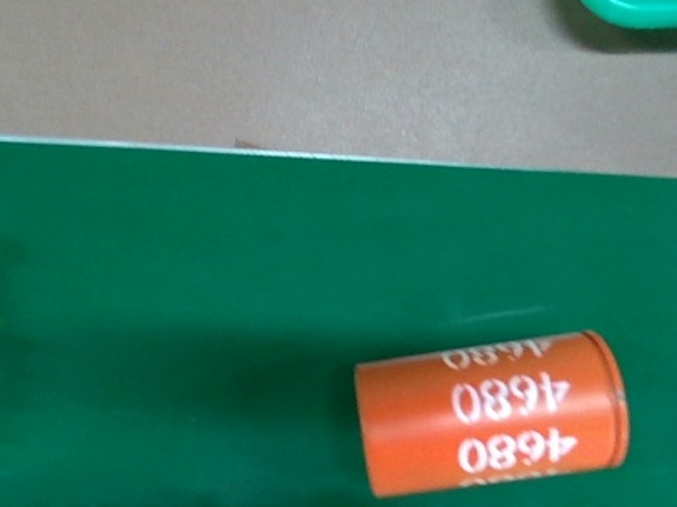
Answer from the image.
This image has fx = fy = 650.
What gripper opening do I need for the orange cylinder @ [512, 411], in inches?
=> 1.7 inches
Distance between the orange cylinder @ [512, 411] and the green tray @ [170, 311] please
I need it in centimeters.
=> 12.3 centimeters
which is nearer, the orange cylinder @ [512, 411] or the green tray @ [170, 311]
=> the orange cylinder
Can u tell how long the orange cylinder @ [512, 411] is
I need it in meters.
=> 0.080 meters
